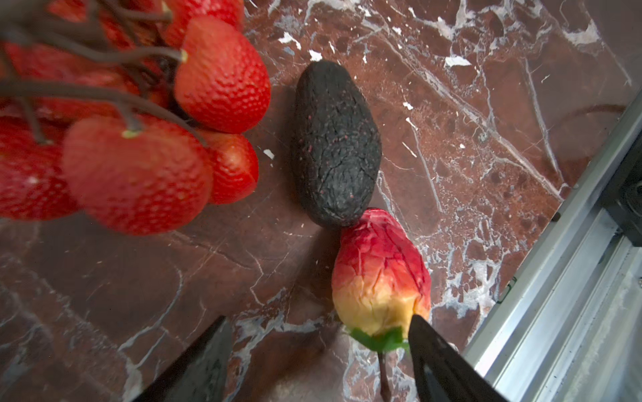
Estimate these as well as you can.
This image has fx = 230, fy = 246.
Someone wants to drag the red-yellow strawberry-like fruit at (221,82) to the dark avocado. Do they drag it right or left in the picture? Right.
Looking at this shot, are the fingertips on the left side of the red fruit at (230,151)? No.
To land on the red-yellow strawberry-like fruit at (221,82), should the red fruit at (230,151) move up or down on screen? Up.
The gripper should steer clear of the dark avocado. Does that mean moving down or up in the image? Down.
